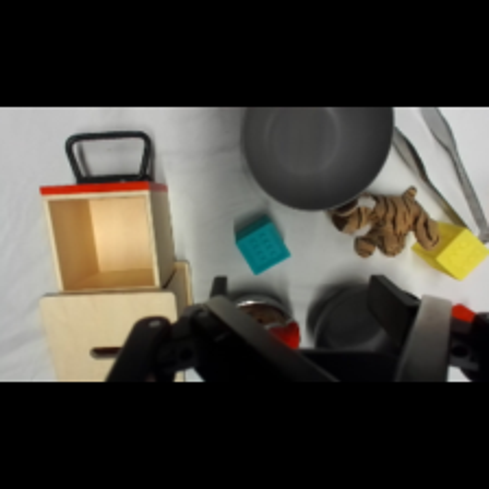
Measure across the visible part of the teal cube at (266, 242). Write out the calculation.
Actual span ≈ 5.3 cm
Opposite edges: (245, 255), (279, 235)
Span in pixels = √((279 − 245)² + (255 − 235)²) = 39 px
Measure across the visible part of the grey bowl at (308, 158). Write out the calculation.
Actual span ≈ 17.0 cm
Opposite edges: (247, 158), (385, 158)
Span in pixels = 385 − 247 = 138 px
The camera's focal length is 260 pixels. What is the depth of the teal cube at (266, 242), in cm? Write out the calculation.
Distance = focal length × actual span / span in pixels = 260 × 5.3 / 39 = 35.3 cm
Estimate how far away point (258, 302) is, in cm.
39.6
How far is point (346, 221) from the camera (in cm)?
35.3
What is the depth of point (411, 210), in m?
0.345
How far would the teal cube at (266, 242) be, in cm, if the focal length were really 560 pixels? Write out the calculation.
Distance = focal length × actual span / span in pixels = 560 × 5.3 / 39 = 76.1 cm
